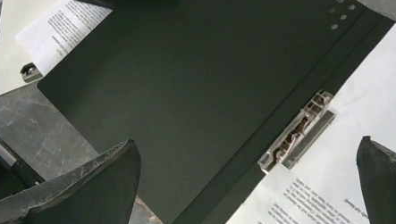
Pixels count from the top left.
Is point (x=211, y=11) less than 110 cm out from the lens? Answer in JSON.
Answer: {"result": true}
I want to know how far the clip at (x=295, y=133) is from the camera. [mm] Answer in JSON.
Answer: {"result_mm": 366}
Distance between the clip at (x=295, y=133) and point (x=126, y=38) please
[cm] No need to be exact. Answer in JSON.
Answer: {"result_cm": 23}
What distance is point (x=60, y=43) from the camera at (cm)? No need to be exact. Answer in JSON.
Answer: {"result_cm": 56}
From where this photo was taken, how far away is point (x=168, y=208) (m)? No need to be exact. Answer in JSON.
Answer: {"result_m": 0.39}
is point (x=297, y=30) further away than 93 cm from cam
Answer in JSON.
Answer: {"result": false}
